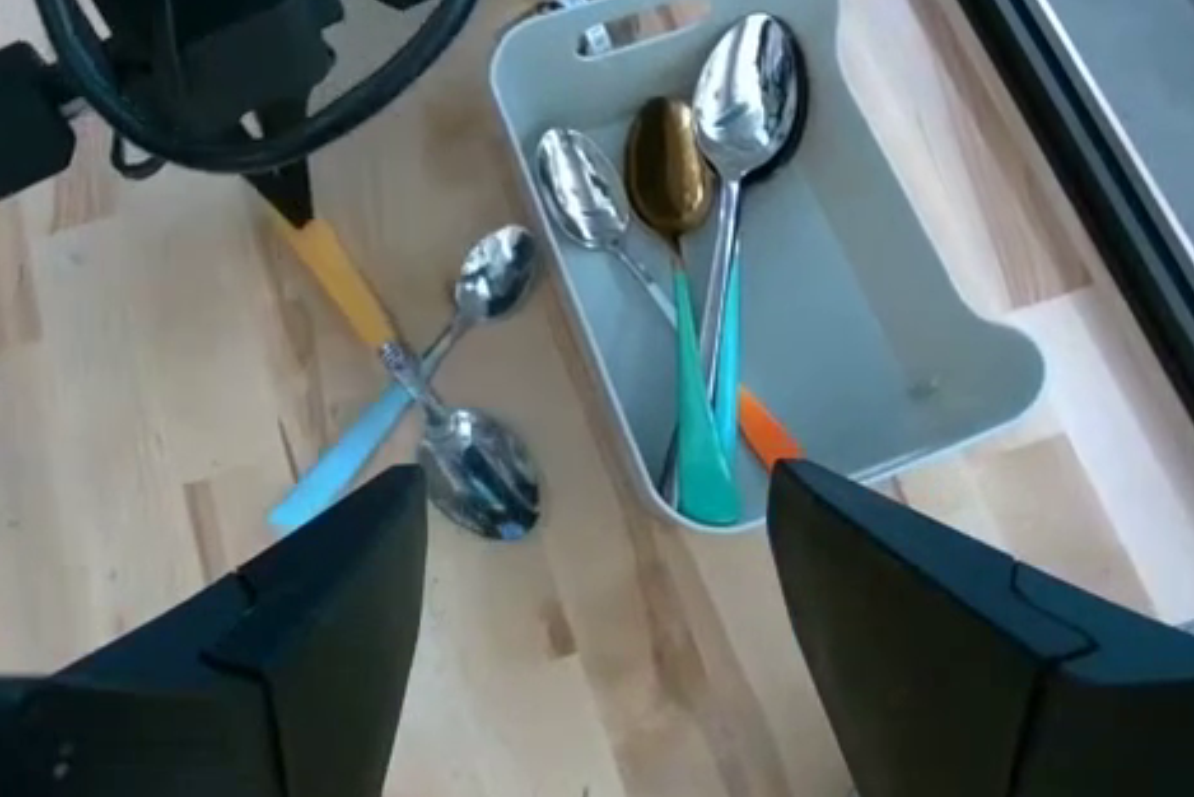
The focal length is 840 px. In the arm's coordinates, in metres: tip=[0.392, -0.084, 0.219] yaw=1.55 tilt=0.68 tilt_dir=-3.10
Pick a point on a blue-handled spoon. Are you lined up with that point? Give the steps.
Blue-handled spoon: pixel (342, 459)
Spot straight below the gripper: (594, 596)
Gap right in the picture ≈ -0.102 m
Gap up in the picture ≈ 0.054 m
Picture right, in the arm's axes = (cos(yaw), sin(yaw)) = (cos(1.55), sin(1.55)) = (0.021, 1.000)
Picture up, in the arm's axes = (-sin(yaw), cos(yaw)) = (-1.000, 0.021)
Move = gap right × picture right + gap up × picture up = -0.102 × (0.021, 1.000) + 0.054 × (-1.000, 0.021) = (-0.056, -0.101) m
New position = tip + move = (0.392, -0.084) + (-0.056, -0.101) = (0.336, -0.185) m
Distance to move = √((-0.056)² + (-0.101)²) = 0.115 m
Lined up (within 0.02 m)? 0.115 ≥ 0.02, so no
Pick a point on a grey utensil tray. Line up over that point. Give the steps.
Grey utensil tray: pixel (846, 296)
Spot straight below the gripper: (594, 596)
Gap right in the picture ≈ 0.108 m
Gap up in the picture ≈ 0.122 m
Picture right, in the arm's axes = (cos(yaw), sin(yaw)) = (cos(1.55), sin(1.55)) = (0.021, 1.000)
Picture up, in the arm's axes = (-sin(yaw), cos(yaw)) = (-1.000, 0.021)
Move = gap right × picture right + gap up × picture up = 0.108 × (0.021, 1.000) + 0.122 × (-1.000, 0.021) = (-0.120, 0.111) m
New position = tip + move = (0.392, -0.084) + (-0.120, 0.111) = (0.272, 0.027) m
Distance to move = √((-0.120)² + 0.111²) = 0.163 m
Lined up before moving (within 0.02 m)? 0.163 ≥ 0.02, so no
